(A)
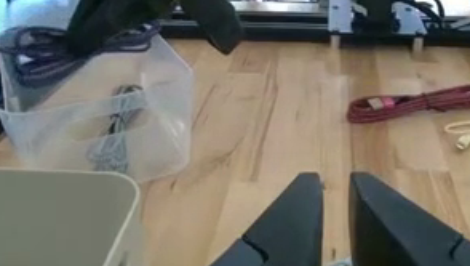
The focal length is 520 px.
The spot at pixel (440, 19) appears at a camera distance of 26.4 inches.
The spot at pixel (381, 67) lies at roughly 23.8 inches from the camera.
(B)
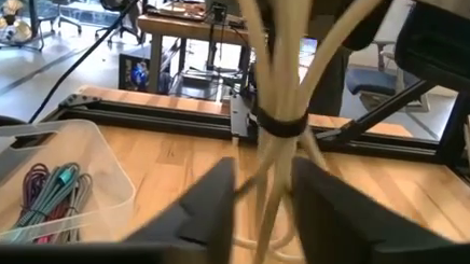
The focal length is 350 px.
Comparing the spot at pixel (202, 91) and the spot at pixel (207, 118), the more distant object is the spot at pixel (202, 91).
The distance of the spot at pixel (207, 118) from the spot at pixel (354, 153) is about 11.6 inches.
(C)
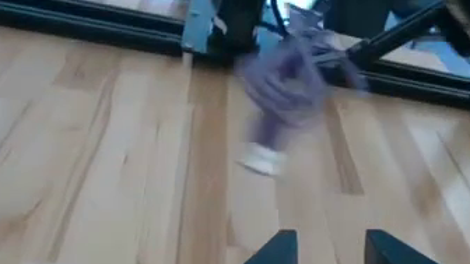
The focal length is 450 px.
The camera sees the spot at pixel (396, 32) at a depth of 21.9 inches.
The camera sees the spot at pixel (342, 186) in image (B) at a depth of 3.3 inches.
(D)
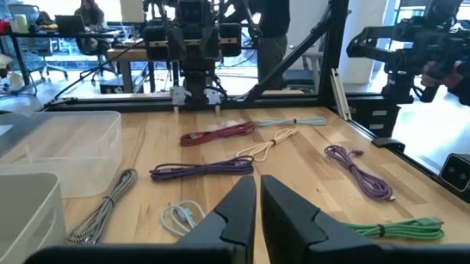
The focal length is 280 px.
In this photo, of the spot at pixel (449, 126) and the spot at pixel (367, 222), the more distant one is the spot at pixel (449, 126).
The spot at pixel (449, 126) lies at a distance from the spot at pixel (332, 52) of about 118.9 inches.
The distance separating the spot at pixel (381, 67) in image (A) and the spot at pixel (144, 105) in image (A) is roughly 12.9 inches.
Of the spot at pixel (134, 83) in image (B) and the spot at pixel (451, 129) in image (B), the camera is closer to the spot at pixel (451, 129) in image (B).
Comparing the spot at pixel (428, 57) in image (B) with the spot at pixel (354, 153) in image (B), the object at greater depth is the spot at pixel (354, 153) in image (B).
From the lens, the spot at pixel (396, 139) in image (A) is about 18.2 inches away.
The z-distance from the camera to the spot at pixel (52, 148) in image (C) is 15.9 inches.
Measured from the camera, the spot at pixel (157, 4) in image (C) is 27.0 inches away.
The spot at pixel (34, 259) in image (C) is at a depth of 12.2 inches.
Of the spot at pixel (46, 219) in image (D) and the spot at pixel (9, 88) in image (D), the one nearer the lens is the spot at pixel (46, 219) in image (D).
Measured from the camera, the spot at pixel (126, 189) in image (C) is 14.8 inches away.
